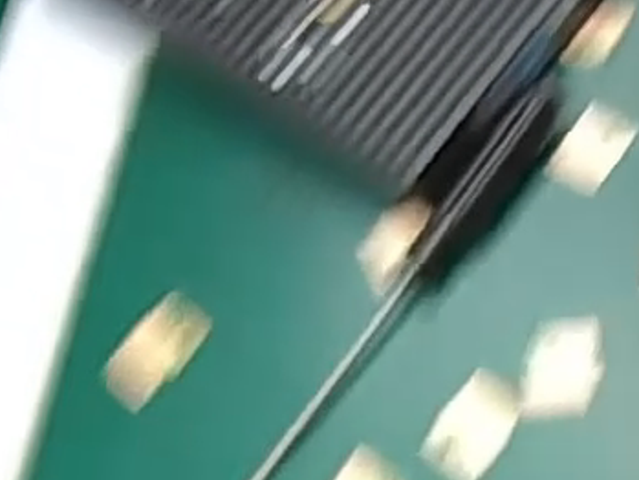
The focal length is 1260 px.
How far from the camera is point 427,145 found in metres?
0.313

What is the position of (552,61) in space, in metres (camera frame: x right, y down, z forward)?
(0.058, -0.045, 0.314)

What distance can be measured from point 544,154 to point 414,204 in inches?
1.37

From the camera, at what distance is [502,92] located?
0.313m

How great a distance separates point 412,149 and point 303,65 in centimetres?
3.7

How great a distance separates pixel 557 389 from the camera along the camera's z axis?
0.289 meters

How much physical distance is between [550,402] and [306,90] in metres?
0.098

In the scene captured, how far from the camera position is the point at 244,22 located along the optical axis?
0.334m

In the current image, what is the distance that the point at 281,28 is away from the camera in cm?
33.1

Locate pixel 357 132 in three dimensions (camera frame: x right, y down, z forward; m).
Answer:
(0.010, -0.026, 0.315)

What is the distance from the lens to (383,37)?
1.068ft

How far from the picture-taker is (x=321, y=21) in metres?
0.328

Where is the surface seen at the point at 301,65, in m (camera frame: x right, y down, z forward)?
(-0.004, -0.044, 0.325)

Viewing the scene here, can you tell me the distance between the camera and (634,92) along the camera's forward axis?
0.315 meters

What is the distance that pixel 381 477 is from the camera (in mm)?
294
